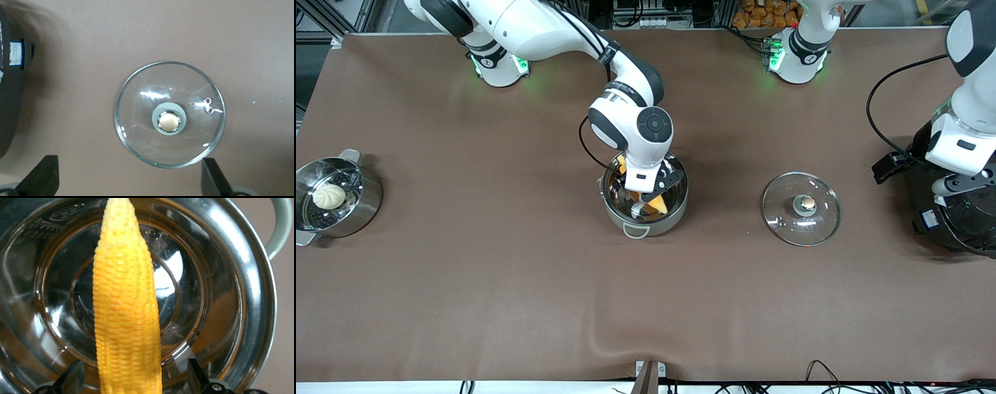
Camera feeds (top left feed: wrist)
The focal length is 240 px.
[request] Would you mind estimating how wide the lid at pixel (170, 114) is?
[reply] About 24 centimeters.
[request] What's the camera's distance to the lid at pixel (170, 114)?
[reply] About 48 centimeters.
